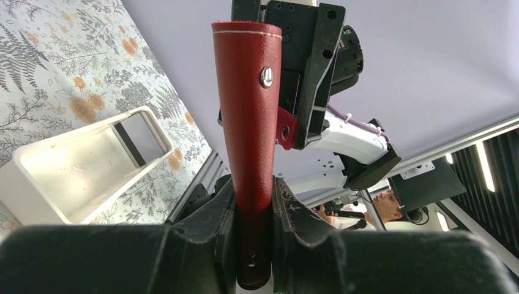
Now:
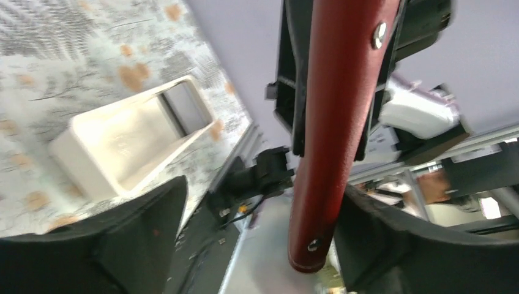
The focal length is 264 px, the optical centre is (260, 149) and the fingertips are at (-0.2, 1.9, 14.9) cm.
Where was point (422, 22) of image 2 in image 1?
[344, 65]
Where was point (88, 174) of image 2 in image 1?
[33, 207]
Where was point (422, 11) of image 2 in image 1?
[344, 57]
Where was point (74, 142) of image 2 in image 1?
[17, 174]
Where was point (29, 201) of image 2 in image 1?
out of view
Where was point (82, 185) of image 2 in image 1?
[26, 219]
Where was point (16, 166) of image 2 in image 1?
out of view
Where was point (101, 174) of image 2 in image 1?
[48, 207]
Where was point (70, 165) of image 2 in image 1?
[13, 198]
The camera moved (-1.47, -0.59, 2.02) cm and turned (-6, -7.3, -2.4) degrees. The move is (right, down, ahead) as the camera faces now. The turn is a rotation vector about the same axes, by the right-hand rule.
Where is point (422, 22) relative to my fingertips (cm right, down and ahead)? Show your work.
In image 1: (344, 65)
Lens distortion: small
With the camera's turn undone = (344, 65) rotated by (6, 7.3, 2.4) degrees = (392, 33)
Parallax in x = 392 − 422 = -30 px
Pixels from centre = 392 − 260 = 132 px
Depth = (focal length × move right − pixels from centre × move ahead) ÷ parallax = (264 × (-1.47) − 132 × 2.02) ÷ (-30) = (-388.08 − 266.64) ÷ (-30) = -654.72 ÷ (-30) = 21.8 cm
Right of the camera ≈ 13.6 cm
Down from the camera ≈ -10.7 cm
Offset = (right, down, depth) − fingertips = (13.6, -10.7, 21.8) − (-0.2, 1.9, 14.9) = (13.8, -12.6, 6.9) cm
Between the fingers? no
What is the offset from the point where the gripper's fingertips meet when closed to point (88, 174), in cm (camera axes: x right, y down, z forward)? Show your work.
In image 1: (33, 207)
Lens distortion: small
With the camera's turn undone = (33, 207) rotated by (6, 7.3, 2.4) degrees = (87, 167)
Parallax in y = 167 − 174 = -7 px, too small to triangulate
Depth by eye ≈ 27.2 cm
Right of the camera ≈ -18.0 cm
Down from the camera ≈ 2.6 cm
Offset = (right, down, depth) − fingertips = (-18.0, 2.6, 27.2) − (-0.2, 1.9, 14.9) = (-17.8, 0.7, 12.3) cm
Between the fingers? no
